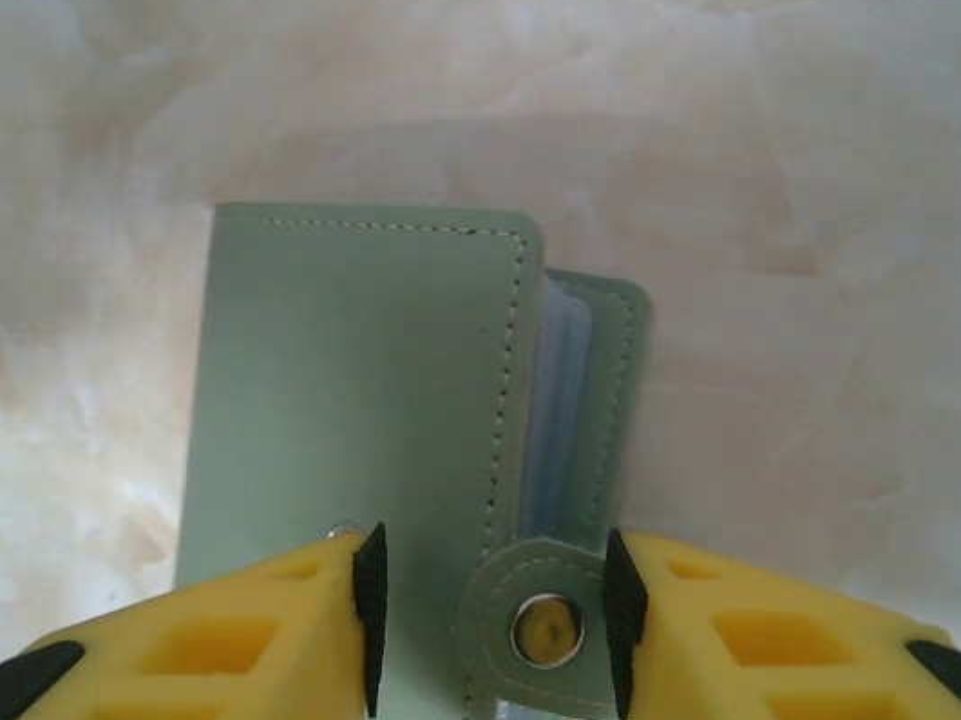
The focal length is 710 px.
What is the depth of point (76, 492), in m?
0.165
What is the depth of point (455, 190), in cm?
13.0
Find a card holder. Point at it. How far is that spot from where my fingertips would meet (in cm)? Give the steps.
Where the fingertips would meet: at (495, 569), depth ≈ 9.3 cm
Card holder: at (400, 373), depth ≈ 10.2 cm
Ahead = object depth − fingertip depth = 10.2 − 9.3 = 0.9 cm
Right of the fingertips ≈ -1.4 cm
Down from the fingertips ≈ -2.5 cm
Total distance = √(ahead² + right² + down²) = √(0.9² + (-1.4)² + (-2.5)²) = 3.0 cm
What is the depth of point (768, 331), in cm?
11.1
